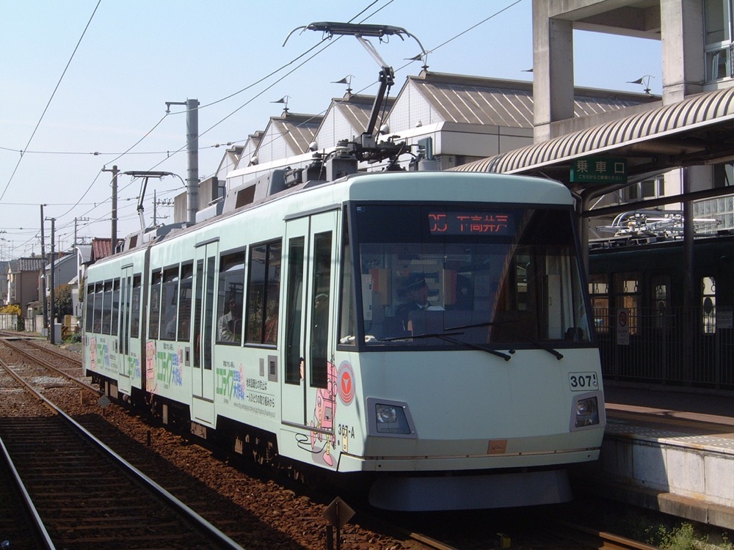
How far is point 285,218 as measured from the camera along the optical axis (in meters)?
9.20

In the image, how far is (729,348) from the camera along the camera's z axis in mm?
15336

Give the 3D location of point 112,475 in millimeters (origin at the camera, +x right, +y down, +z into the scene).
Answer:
(-3065, 2419, 11758)

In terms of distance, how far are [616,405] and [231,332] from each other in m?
5.58

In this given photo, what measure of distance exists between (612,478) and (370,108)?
3515 centimetres

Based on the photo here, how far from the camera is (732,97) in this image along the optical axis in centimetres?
965

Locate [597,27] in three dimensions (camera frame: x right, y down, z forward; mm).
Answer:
(5019, -5403, 21281)

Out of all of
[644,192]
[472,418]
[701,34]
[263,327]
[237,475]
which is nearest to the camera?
[472,418]

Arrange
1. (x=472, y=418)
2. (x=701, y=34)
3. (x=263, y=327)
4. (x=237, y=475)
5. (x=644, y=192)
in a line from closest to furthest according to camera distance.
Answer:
(x=472, y=418), (x=263, y=327), (x=237, y=475), (x=701, y=34), (x=644, y=192)

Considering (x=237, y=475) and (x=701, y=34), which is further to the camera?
(x=701, y=34)

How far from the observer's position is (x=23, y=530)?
8.95m

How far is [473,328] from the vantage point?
309 inches

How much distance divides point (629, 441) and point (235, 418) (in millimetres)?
4112

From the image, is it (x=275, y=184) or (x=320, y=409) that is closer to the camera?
(x=320, y=409)

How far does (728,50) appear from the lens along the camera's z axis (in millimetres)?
18156

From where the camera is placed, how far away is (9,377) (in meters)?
28.9

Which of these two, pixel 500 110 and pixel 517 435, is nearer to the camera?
pixel 517 435

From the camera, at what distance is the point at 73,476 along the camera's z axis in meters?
11.8

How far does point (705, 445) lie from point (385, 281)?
2891mm

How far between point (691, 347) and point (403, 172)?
9.42 meters

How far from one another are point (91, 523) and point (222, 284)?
10.2 ft

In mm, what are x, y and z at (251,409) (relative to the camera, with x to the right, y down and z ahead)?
(-1164, 1357, 9828)

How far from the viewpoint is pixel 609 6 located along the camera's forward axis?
2003 cm
